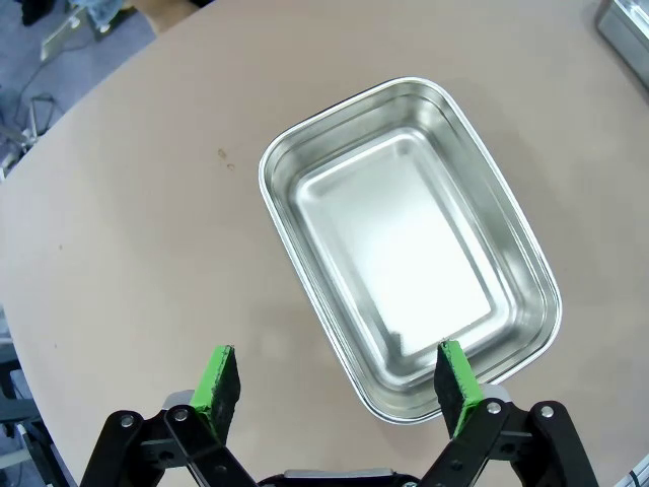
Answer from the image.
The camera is 10 in above the table.
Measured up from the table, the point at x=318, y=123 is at 2 in.
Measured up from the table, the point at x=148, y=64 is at 0 in.
